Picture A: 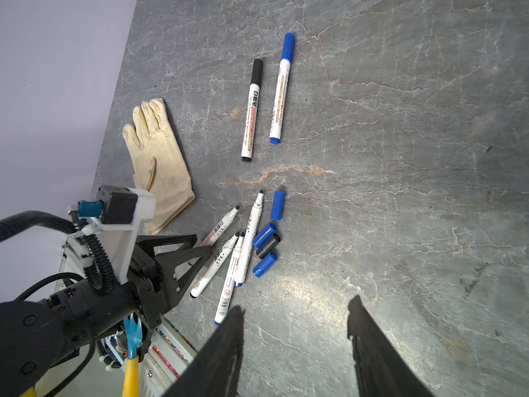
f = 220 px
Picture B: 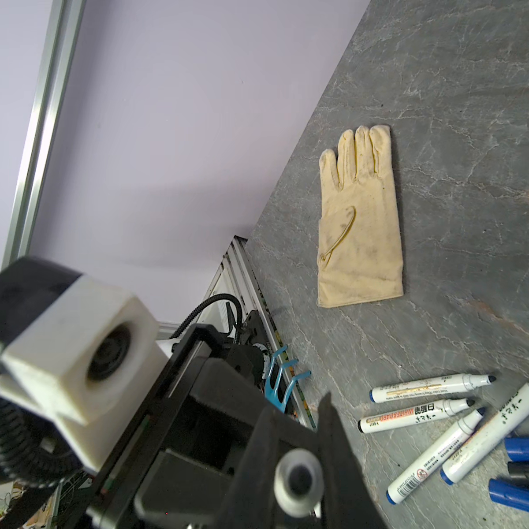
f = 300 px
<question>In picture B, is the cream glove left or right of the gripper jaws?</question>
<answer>Right.</answer>
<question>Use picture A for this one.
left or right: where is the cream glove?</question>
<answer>Left.</answer>
